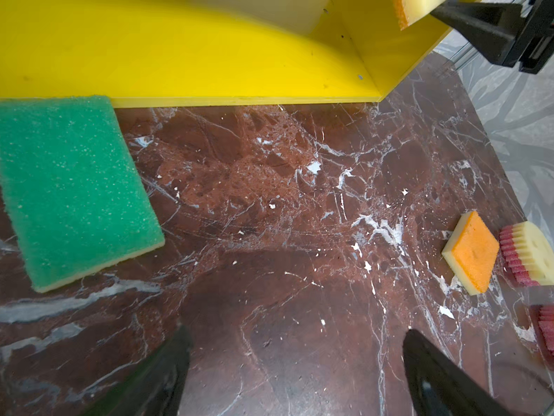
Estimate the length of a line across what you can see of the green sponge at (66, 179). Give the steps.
Actual size ~ 11.7 cm
Edges: (36, 99), (101, 269)
Apparent size = sqrt((101 - 36)**2 + (269 - 99)**2) = 182 px
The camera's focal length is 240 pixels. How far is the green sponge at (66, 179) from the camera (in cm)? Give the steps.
Distance = focal length * actual size / apparent size = 240 * 11.7 / 182 = 15.4 cm
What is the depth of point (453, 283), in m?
0.332
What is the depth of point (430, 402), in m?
0.080
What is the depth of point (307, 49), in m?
0.338
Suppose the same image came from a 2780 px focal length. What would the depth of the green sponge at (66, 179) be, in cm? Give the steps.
Distance = focal length * actual size / apparent size = 2780 * 11.7 / 182 = 178.7 cm
